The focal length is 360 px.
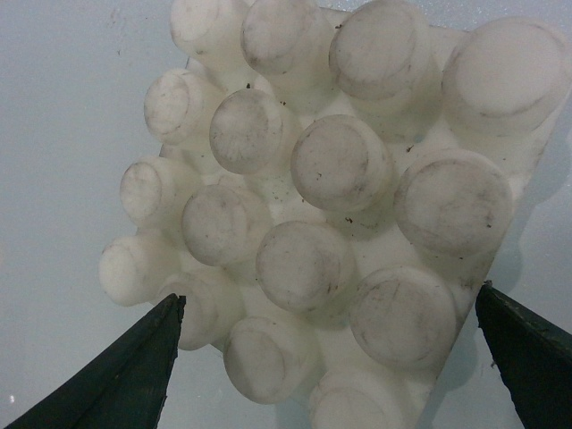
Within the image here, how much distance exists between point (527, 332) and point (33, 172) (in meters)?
0.25

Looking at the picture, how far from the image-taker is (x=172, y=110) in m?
0.12

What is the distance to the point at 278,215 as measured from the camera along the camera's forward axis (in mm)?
118

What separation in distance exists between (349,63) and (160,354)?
87 millimetres

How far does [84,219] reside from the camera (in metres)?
0.19

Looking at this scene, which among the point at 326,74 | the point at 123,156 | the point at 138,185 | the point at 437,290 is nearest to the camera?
the point at 437,290

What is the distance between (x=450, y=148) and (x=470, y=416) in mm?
86

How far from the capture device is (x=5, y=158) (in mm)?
220

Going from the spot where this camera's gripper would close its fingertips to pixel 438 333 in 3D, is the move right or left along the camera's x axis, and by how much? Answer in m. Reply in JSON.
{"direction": "right", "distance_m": 0.028}

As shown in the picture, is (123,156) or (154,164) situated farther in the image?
(123,156)

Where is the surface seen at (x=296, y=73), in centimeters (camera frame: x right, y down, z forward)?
(0.3, -4.3, 10.4)

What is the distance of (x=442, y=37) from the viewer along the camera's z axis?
9.2cm

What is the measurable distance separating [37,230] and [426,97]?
0.727ft

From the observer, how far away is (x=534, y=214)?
104 millimetres

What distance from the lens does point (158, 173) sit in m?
0.13

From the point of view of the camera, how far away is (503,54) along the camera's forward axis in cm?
7.8

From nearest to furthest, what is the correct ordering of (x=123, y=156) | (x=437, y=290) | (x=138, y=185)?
(x=437, y=290), (x=138, y=185), (x=123, y=156)

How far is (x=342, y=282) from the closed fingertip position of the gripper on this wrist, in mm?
9

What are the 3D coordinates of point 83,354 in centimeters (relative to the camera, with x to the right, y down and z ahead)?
(-11.2, 7.5, 19.5)

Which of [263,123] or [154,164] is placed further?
[154,164]

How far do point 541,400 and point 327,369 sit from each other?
55 millimetres

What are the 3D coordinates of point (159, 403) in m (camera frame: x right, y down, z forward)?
(-0.031, 0.045, 0.086)

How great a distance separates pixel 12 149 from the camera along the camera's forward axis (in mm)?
217

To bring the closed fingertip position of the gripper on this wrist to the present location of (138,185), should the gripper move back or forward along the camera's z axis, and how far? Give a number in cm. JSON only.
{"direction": "forward", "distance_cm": 3.1}

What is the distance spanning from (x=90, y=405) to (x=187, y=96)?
96 millimetres

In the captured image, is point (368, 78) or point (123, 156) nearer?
point (368, 78)

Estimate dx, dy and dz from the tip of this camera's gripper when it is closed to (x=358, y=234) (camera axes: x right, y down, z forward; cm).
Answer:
(1.3, -1.8, 0.4)
